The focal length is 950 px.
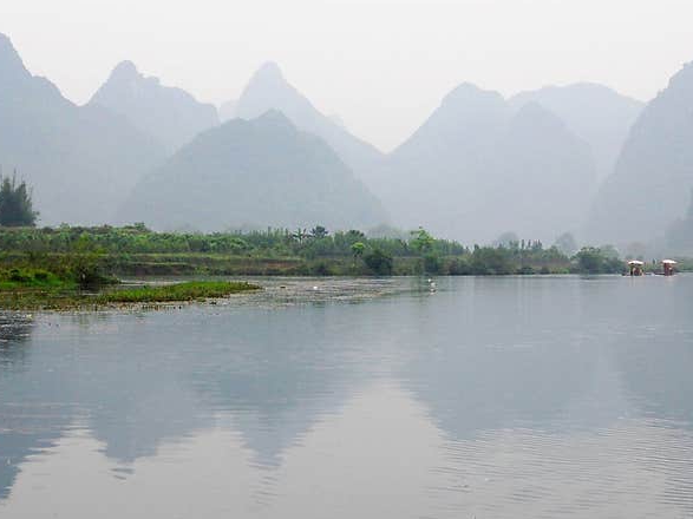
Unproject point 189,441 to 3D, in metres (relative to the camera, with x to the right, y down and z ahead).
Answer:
(-2.62, 3.06, 16.05)

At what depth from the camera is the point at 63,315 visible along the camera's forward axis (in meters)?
43.0

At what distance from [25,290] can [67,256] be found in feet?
54.8

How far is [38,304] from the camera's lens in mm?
48113

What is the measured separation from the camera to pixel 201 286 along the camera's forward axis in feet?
220

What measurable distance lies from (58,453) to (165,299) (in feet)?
130

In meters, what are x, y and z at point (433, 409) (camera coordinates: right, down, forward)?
(1.78, 3.07, 19.20)

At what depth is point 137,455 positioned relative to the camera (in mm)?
15008

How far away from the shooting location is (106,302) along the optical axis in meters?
50.1

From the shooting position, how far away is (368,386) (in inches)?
894

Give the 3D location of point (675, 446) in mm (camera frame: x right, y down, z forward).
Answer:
(5442, 3095, 15301)

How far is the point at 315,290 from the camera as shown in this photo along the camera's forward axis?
73.0 meters

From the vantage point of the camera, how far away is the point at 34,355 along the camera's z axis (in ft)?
91.4

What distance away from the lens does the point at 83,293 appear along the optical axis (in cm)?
5875
